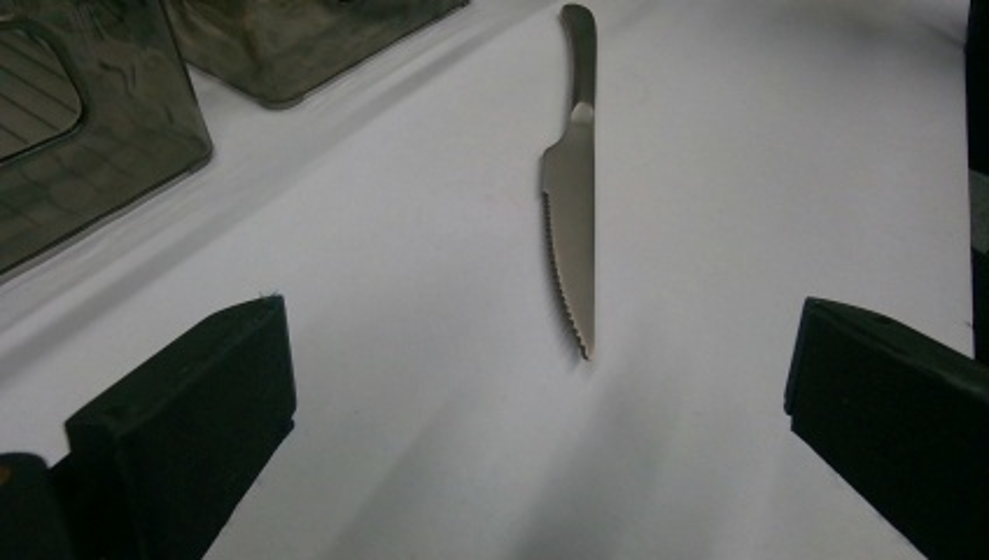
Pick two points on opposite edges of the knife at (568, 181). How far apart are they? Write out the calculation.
Physical size ≈ 2.0 cm
Edge pixels: (542, 181), (593, 182)
Apparent size = √((593 − 542)² + (182 − 181)²) = 51 px
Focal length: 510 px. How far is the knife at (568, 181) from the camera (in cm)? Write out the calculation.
Distance from the camera = focal length × physical size / apparent size = 510 × 2.0 / 51 = 20.0 cm
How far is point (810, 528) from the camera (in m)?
0.135
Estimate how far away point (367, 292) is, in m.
0.163
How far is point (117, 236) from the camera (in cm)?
16.3
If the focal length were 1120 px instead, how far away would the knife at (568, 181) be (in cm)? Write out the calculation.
Distance from the camera = focal length × physical size / apparent size = 1120 × 2.0 / 51 = 43.9 cm
